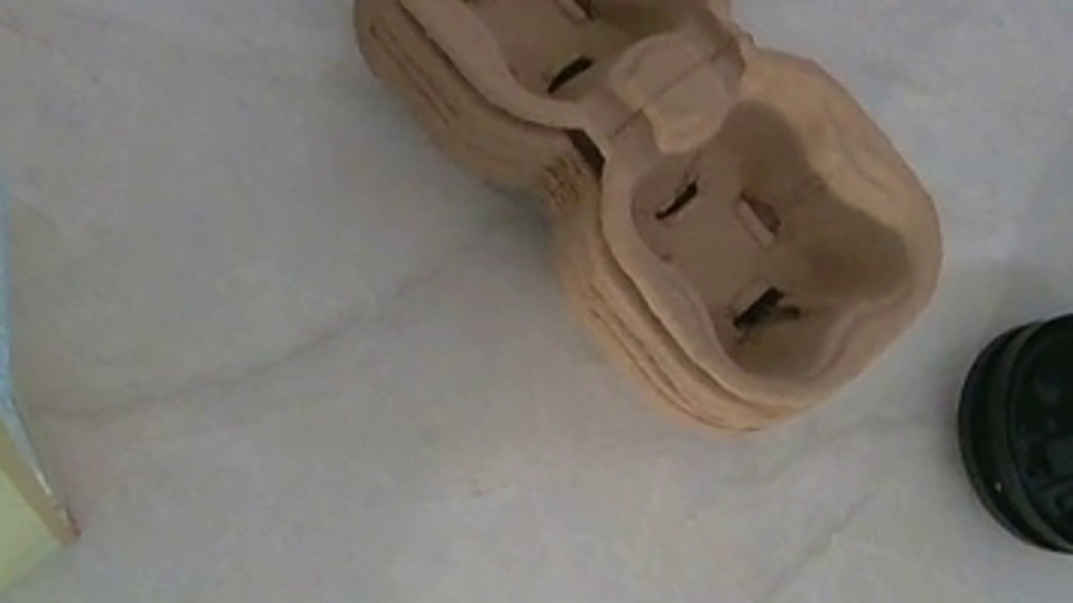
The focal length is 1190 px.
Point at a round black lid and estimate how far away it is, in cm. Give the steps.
Pixel: (1068, 435)
Edges: (1068, 315), (1068, 553)
Span in the image = 553 - 315 = 238 px
True span: about 8.9 cm
Depth = focal length * true span / span in the image = 1190 * 8.9 / 238 = 44.5 cm
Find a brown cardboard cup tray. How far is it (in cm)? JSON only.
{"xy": [637, 155], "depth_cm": 37.0}
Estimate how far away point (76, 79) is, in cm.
42.9
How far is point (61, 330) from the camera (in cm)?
40.1
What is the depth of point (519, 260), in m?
0.45
